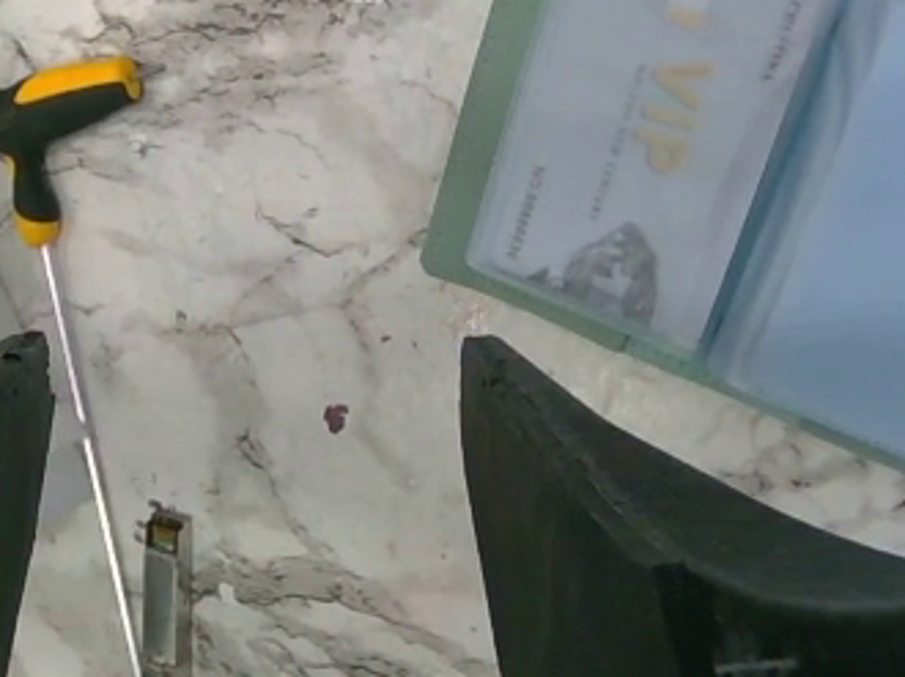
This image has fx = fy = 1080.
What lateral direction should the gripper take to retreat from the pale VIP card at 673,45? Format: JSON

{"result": "left"}

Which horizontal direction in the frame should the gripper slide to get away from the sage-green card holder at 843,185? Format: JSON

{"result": "left"}

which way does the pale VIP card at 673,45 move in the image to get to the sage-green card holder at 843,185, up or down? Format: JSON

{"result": "down"}

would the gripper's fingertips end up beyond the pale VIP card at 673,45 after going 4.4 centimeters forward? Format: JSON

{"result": false}

